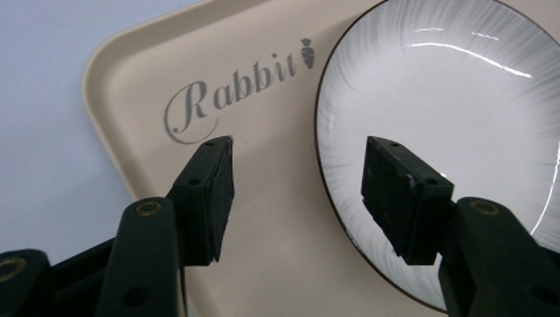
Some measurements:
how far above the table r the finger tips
5.0 centimeters
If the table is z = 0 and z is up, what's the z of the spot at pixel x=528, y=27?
1.6 centimeters
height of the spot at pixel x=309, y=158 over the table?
0.0 centimeters
